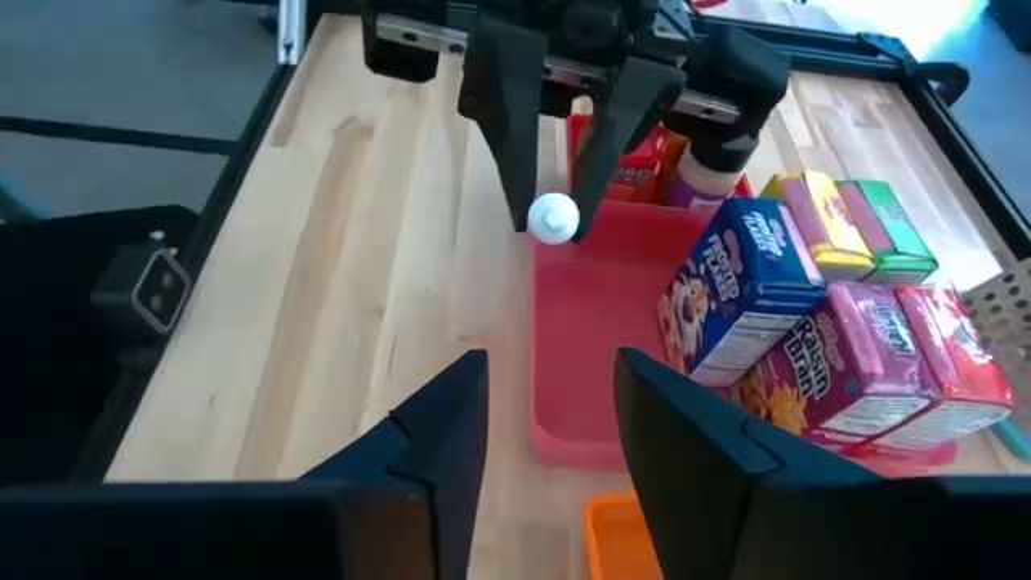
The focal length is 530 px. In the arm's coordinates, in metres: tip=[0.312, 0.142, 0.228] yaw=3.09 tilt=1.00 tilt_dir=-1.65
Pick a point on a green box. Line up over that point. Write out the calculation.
Green box: at (891, 229)
Going straight down, the gripper lands at: (512, 568)
Offset right in the image ≈ 0.224 m
Offset up in the image ≈ 0.168 m
Image right, in the arm's axes = (cos(yaw), sin(yaw)) = (cos(3.09), sin(3.09)) = (-0.999, 0.052)
Image up, in the arm's axes = (-sin(yaw), cos(yaw)) = (-0.052, -0.999)
Move = offset right * image right + offset up * image up = 0.224 * (-0.999, 0.052) + 0.168 * (-0.052, -0.999) = (-0.233, -0.156) m
Goal = tip + move = (0.312, 0.142) + (-0.233, -0.156) = (0.079, -0.014) m
Distance to move = sqrt((-0.233)^2 + (-0.156)^2) = 0.280 m
Lined up already (within 0.02 m)? 0.280 >= 0.02, so no
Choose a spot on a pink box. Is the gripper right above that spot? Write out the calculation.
Pink box: at (846, 363)
Going straight down, the gripper lands at: (512, 568)
Offset right in the image ≈ 0.165 m
Offset up in the image ≈ 0.079 m
Image right, in the arm's axes = (cos(yaw), sin(yaw)) = (cos(3.09), sin(3.09)) = (-0.999, 0.052)
Image up, in the arm's axes = (-sin(yaw), cos(yaw)) = (-0.052, -0.999)
Move = offset right * image right + offset up * image up = 0.165 * (-0.999, 0.052) + 0.079 * (-0.052, -0.999) = (-0.169, -0.070) m
Goal = tip + move = (0.312, 0.142) + (-0.169, -0.070) = (0.143, 0.072) m
Distance to move = sqrt((-0.169)^2 + (-0.070)^2) = 0.183 m
Lined up (within 0.02 m)? 0.183 >= 0.02, so no
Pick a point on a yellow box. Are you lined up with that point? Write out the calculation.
Yellow box: at (822, 219)
Going straight down, the gripper lands at: (512, 568)
Offset right in the image ≈ 0.179 m
Offset up in the image ≈ 0.169 m
Image right, in the arm's axes = (cos(yaw), sin(yaw)) = (cos(3.09), sin(3.09)) = (-0.999, 0.052)
Image up, in the arm's axes = (-sin(yaw), cos(yaw)) = (-0.052, -0.999)
Move = offset right * image right + offset up * image up = 0.179 * (-0.999, 0.052) + 0.169 * (-0.052, -0.999) = (-0.188, -0.160) m
Goal = tip + move = (0.312, 0.142) + (-0.188, -0.160) = (0.124, -0.018) m
Distance to move = sqrt((-0.188)^2 + (-0.160)^2) = 0.247 m
Lined up (within 0.02 m)? 0.247 >= 0.02, so no
